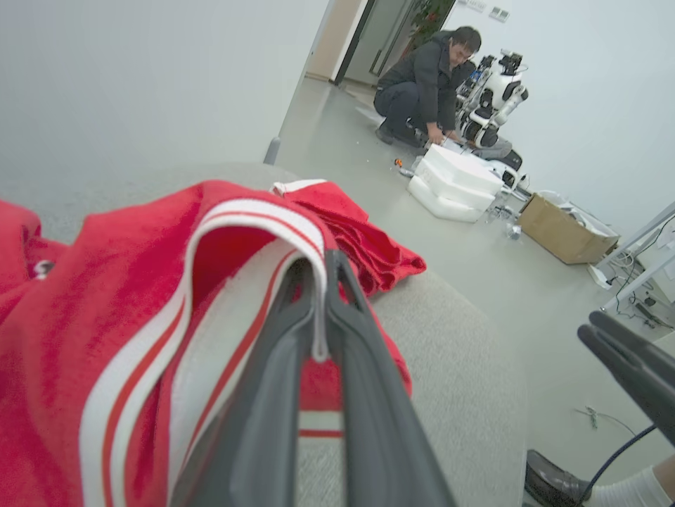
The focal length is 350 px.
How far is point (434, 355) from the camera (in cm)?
33.6
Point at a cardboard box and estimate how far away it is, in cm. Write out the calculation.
Pixel: (548, 224)
Edge pixels: (526, 205), (603, 256)
Span in the image = √((603 − 526)² + (256 − 205)²) = 92 px
Physical span ≈ 59.9 cm
Distance from the camera = focal length × physical span / span in the image = 350 × 59.9 / 92 = 227.9 cm
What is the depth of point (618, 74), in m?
2.795
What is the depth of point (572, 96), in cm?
302.8
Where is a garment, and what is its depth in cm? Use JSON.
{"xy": [423, 69], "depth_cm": 244.1}
